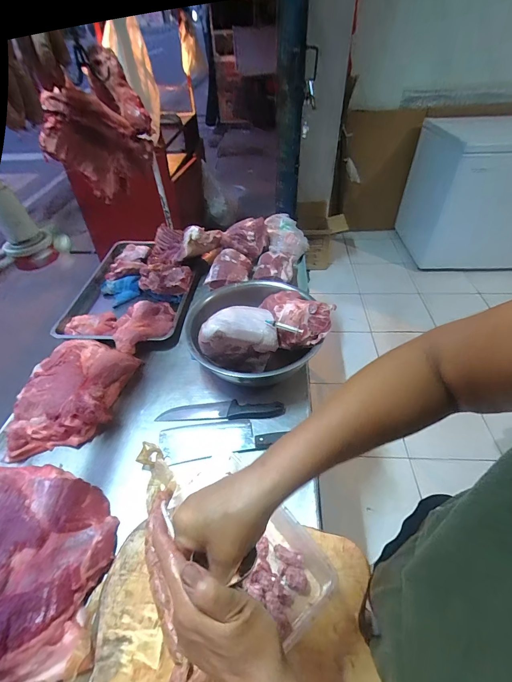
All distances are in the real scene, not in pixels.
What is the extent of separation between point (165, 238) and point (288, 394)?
0.839 metres

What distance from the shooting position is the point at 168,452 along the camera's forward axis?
2.412 feet

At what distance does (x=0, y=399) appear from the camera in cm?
164.5

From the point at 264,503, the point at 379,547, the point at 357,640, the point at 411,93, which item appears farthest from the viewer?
the point at 411,93

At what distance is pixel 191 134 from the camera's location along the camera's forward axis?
214.9 centimetres

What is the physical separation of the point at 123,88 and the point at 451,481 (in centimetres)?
156.6

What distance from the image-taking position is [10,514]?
0.599m

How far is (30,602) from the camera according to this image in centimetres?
50.6

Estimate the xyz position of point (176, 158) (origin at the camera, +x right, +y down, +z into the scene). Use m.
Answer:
(-0.515, -1.182, 2.054)

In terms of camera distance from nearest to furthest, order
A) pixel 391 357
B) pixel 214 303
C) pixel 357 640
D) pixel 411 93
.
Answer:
pixel 391 357, pixel 357 640, pixel 214 303, pixel 411 93

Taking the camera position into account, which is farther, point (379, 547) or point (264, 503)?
point (379, 547)

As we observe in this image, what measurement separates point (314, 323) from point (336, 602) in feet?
1.704

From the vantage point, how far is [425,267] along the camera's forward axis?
2294mm

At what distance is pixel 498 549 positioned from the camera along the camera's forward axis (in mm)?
191

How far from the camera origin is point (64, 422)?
72.8 cm

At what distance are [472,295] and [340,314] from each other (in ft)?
2.942

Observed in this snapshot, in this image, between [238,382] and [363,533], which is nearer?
[238,382]

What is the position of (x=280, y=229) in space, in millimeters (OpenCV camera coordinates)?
(98, -452, 1284)

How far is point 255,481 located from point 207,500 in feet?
0.154

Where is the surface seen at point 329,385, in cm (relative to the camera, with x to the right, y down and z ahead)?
(37.5, 22.8, 161.8)

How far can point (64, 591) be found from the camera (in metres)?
0.520

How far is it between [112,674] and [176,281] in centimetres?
91.6
